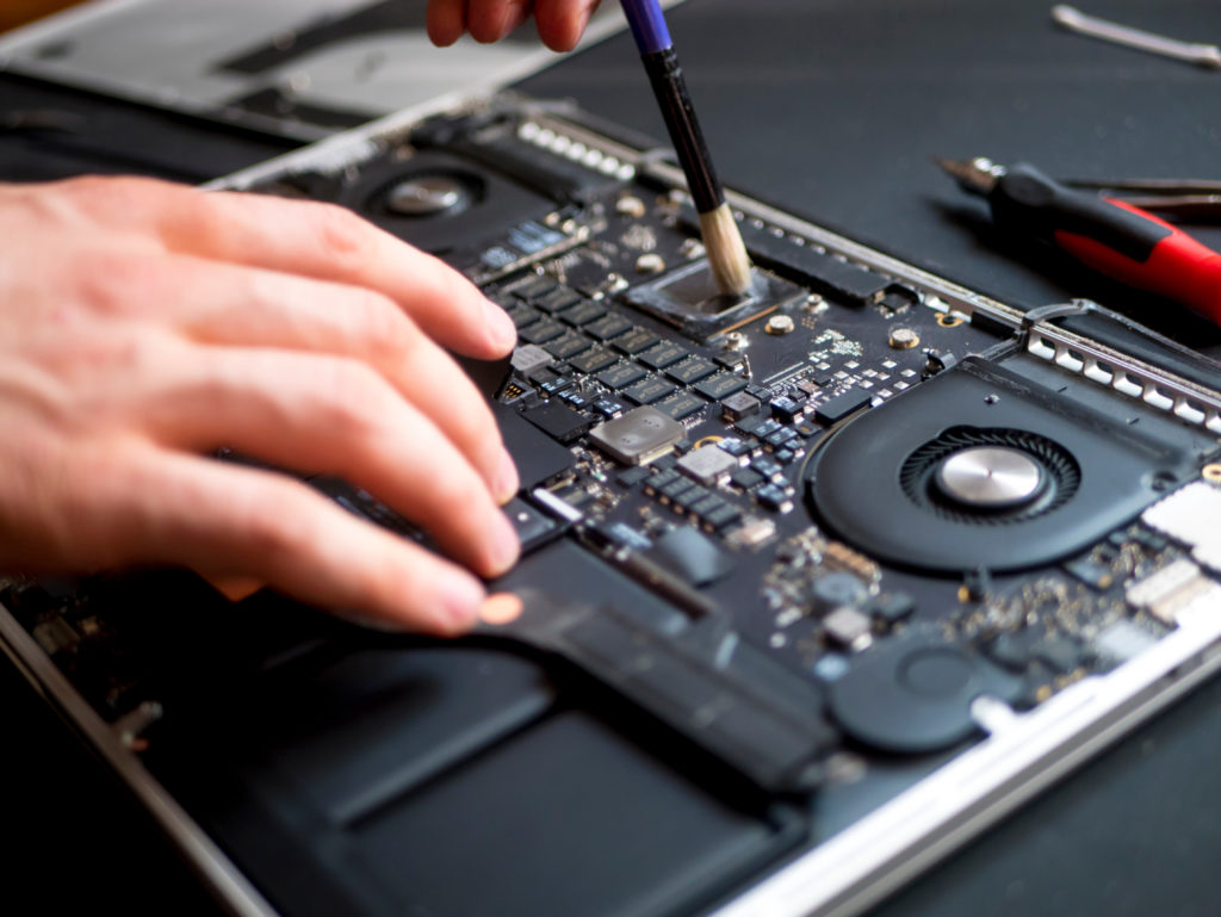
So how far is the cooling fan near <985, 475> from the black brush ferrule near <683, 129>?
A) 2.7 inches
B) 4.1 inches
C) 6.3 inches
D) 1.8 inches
B
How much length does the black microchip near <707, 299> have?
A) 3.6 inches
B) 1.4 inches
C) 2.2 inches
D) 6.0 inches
B
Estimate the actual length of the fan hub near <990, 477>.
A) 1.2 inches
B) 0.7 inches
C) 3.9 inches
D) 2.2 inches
B
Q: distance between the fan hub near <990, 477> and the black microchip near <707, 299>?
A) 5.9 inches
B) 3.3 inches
B
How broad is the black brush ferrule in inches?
0.2 inches
